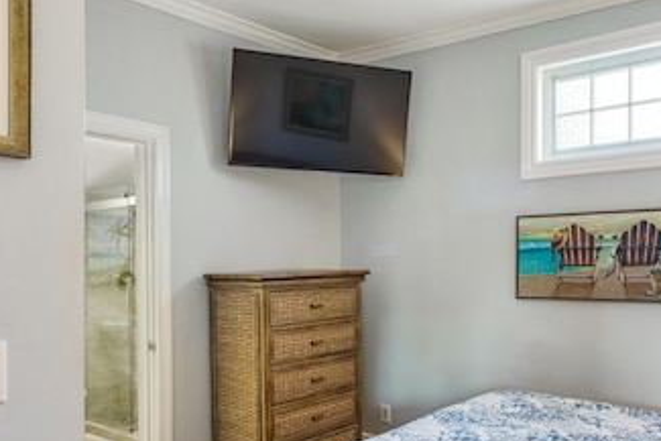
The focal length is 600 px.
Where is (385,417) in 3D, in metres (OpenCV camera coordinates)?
(0.38, 1.35, 3.96)

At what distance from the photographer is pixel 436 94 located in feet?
12.8

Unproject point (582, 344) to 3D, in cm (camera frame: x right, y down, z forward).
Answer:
(138, 69, 321)

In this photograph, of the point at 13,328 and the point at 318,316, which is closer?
the point at 13,328

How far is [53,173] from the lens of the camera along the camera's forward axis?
122cm

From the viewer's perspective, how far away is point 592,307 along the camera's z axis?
3.21 metres

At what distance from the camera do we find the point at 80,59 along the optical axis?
50.6 inches

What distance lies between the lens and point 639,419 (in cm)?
246

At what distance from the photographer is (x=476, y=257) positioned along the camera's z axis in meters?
3.64

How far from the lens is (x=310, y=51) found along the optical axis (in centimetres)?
420

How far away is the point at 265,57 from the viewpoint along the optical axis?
352 cm

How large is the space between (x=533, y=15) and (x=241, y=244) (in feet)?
7.03

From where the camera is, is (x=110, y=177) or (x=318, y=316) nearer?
(x=318, y=316)

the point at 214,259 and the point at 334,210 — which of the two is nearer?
the point at 214,259

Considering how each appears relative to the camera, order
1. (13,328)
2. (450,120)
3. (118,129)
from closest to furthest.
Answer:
(13,328) < (118,129) < (450,120)

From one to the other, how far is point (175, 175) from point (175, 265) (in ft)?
1.62

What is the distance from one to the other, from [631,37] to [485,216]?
1.19 m

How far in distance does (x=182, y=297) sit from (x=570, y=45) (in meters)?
2.56

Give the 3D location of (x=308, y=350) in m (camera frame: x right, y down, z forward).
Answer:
(-0.12, 0.74, 3.29)

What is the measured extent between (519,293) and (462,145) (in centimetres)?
98

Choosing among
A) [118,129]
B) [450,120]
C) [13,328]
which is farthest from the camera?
[450,120]

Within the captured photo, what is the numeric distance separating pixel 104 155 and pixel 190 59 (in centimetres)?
104

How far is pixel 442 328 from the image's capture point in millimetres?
3742
